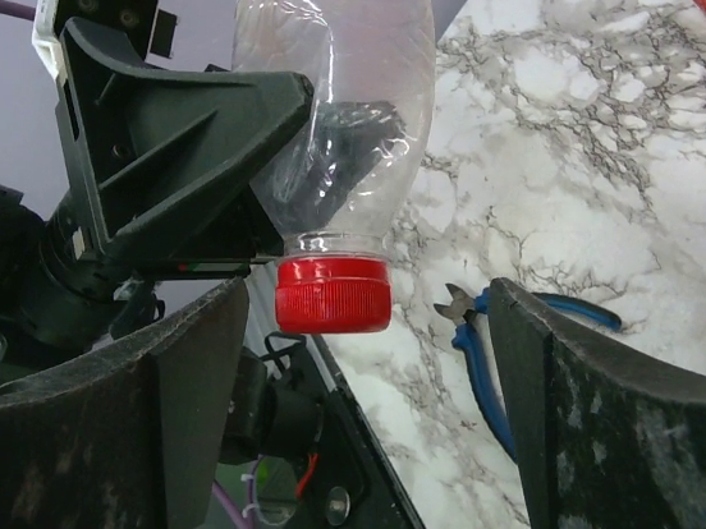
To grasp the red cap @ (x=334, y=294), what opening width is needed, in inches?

around 0.8 inches

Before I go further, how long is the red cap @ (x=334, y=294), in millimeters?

around 32 millimeters

